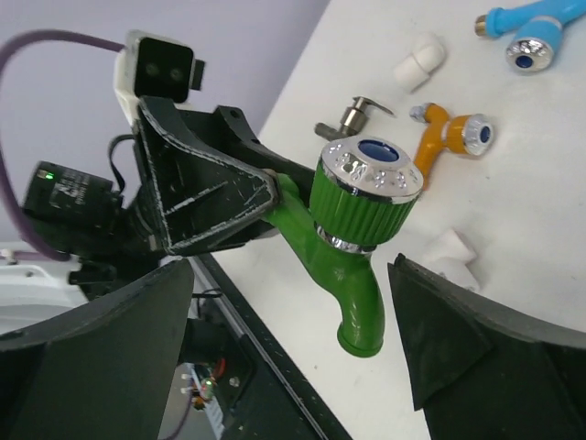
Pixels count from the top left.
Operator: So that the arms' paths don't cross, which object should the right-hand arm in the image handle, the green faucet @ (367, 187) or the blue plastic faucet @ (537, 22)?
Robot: the blue plastic faucet
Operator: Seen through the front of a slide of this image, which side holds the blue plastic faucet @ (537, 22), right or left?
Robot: right
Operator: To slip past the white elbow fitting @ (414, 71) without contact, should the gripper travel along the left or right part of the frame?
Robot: left
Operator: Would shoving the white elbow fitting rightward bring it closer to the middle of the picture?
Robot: no
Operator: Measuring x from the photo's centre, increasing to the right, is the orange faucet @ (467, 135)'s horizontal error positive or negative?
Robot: positive
